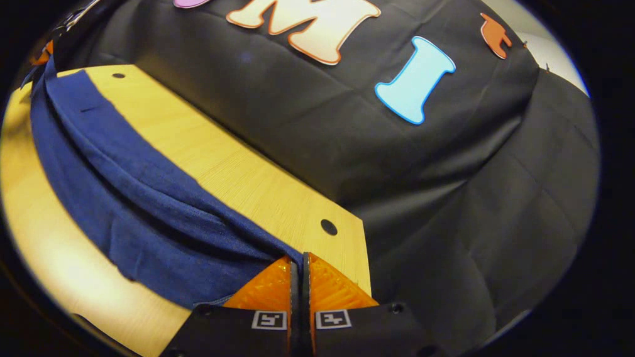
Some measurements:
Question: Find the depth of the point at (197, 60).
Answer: approximately 41.5 cm

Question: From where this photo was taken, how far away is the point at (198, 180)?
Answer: approximately 35.8 cm

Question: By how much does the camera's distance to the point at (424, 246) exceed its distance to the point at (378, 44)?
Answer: approximately 26.0 cm

